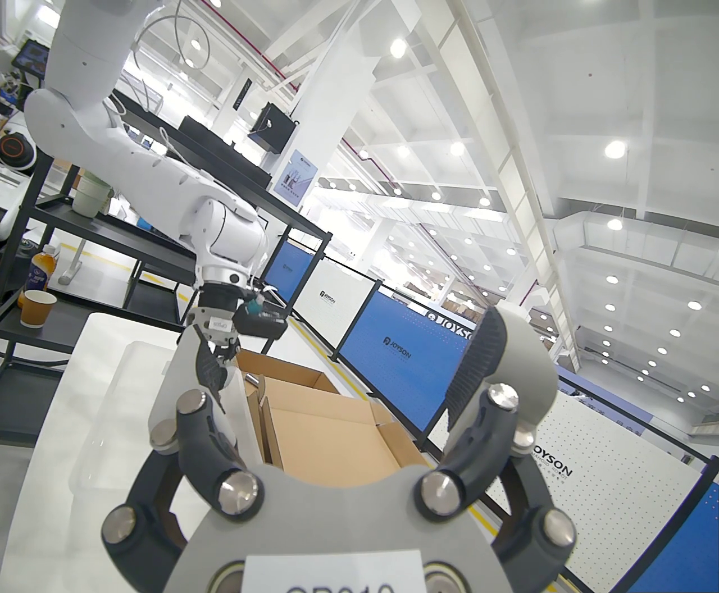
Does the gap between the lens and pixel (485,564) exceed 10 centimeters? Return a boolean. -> False
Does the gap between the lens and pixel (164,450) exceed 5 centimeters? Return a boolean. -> True
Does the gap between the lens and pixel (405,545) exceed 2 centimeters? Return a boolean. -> True
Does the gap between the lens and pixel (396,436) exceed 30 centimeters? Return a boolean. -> True
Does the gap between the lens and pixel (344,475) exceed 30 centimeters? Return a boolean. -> True
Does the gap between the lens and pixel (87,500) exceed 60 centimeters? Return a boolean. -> False
